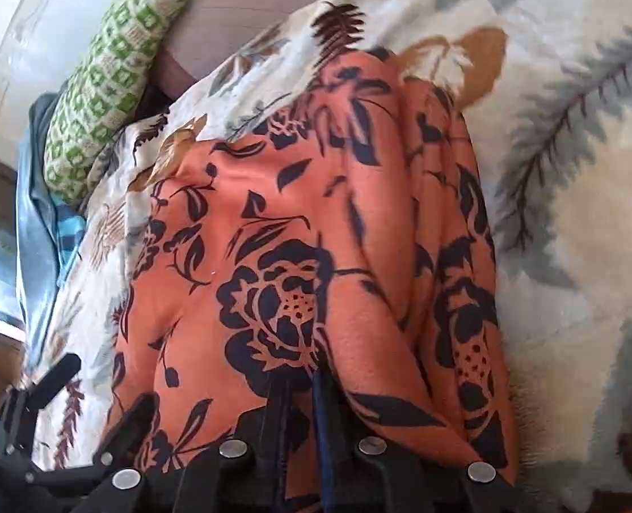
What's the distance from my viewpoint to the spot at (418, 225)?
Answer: about 11.4 centimetres
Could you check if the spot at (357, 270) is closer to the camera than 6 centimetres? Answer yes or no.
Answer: no
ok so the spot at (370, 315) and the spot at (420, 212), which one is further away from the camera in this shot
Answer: the spot at (420, 212)
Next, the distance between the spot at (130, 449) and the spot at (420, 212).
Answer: about 17.2 centimetres
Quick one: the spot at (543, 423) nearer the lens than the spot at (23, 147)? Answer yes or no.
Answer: yes
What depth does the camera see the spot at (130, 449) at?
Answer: about 13.8 centimetres
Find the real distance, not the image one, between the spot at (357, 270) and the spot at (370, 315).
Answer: about 1.5 centimetres
